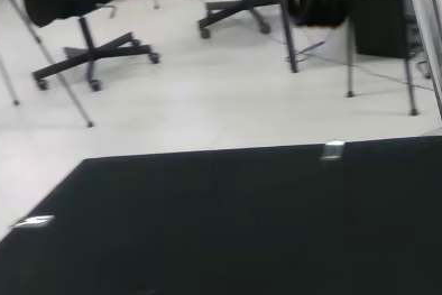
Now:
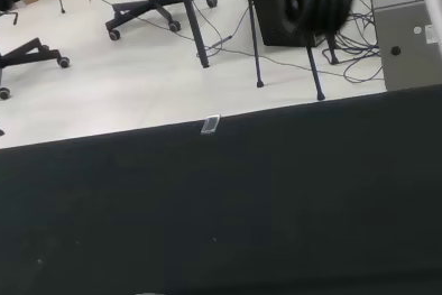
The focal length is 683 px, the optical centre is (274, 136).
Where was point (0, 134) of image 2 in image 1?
[90, 125]
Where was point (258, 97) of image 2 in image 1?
[347, 107]
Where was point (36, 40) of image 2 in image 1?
[130, 34]
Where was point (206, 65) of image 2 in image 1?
[296, 70]
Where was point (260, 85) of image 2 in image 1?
[350, 96]
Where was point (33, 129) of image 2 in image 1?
[122, 122]
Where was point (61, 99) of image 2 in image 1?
[150, 94]
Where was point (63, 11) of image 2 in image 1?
[157, 7]
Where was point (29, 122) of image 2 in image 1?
[119, 115]
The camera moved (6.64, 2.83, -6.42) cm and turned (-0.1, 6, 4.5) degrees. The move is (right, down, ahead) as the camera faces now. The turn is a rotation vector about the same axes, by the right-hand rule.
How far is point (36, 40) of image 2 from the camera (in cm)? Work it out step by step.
Match in image 1: (130, 34)
Lens distortion: small
With the camera's turn undone = (130, 34) rotated by (0.1, -6, -4.5) degrees = (45, 45)
Parallax in x = 45 - 36 = 9 px, too small to triangulate
Estimated depth ~ 390.2 cm
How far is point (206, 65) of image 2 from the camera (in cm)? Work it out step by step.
Match in image 1: (296, 70)
Lens distortion: small
With the camera's turn undone = (296, 70) rotated by (0.1, -6, -4.5) degrees = (219, 70)
Parallax in x = 219 - 206 = 13 px
Pixels from centre = 219 - 274 = -55 px
Depth = (focal length * move right - pixels from centre * move ahead) / parallax = (683 * 6.64 - (-55) * (-6.42)) / 13 = (4535.12 - 353.1) / 13 = 4182.02 / 13 = 321.7 cm
